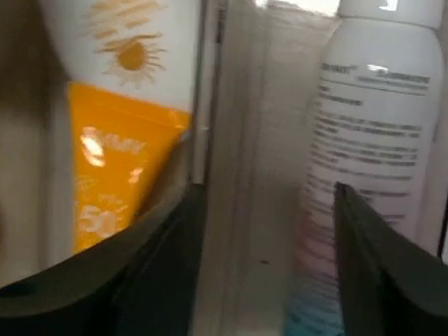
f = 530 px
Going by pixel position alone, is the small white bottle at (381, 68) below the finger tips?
No.
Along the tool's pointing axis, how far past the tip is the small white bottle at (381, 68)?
The small white bottle at (381, 68) is 0.044m ahead.
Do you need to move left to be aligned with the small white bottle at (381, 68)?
No.
